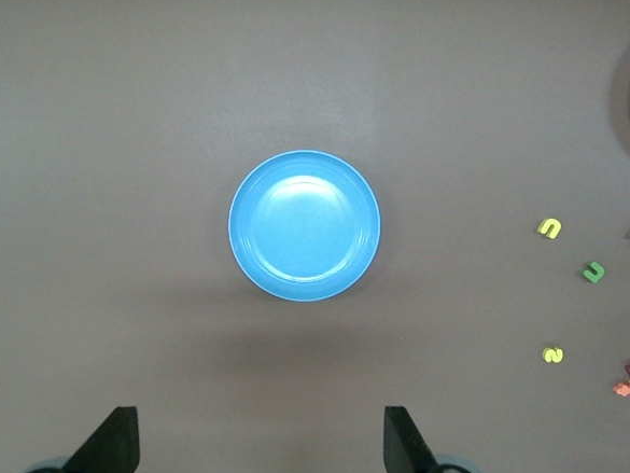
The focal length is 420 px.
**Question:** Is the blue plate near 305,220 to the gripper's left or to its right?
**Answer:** Easy: right.

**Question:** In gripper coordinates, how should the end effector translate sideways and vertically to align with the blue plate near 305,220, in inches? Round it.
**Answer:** It's 1 inch to the right and 3 inches up.

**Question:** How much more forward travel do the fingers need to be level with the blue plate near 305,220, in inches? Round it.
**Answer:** Close to 16 inches.

